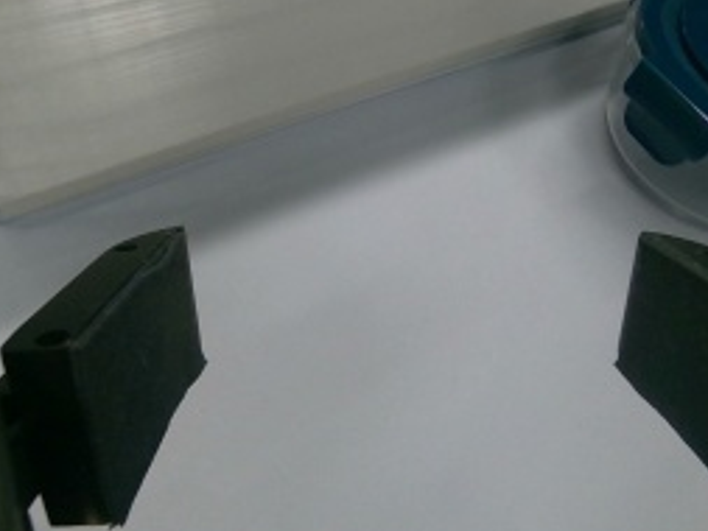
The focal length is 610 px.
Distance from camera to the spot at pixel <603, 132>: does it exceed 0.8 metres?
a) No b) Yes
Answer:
a
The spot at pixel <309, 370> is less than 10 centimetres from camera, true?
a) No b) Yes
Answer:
a
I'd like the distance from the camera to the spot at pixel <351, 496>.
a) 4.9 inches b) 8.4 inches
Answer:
b
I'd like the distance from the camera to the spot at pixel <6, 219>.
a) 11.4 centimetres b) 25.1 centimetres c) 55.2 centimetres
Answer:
b
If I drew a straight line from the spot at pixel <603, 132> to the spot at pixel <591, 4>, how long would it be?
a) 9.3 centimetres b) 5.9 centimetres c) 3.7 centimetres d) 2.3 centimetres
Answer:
a
